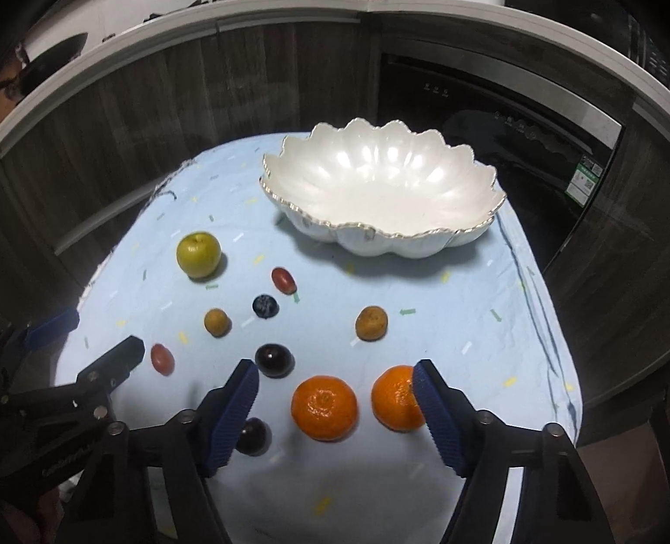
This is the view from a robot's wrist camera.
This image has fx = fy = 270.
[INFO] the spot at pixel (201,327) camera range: 22 centimetres
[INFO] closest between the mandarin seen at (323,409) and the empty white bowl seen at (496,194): the mandarin
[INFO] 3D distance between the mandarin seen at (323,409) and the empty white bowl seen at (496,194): 27 centimetres
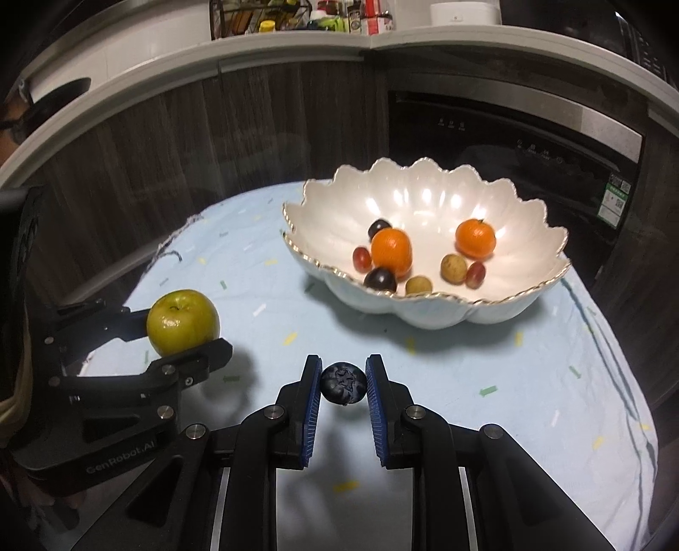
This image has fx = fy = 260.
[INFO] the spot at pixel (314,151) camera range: 57 centimetres
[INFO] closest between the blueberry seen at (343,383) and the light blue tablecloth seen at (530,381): the blueberry
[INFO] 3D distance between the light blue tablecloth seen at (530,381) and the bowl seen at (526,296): 8 centimetres
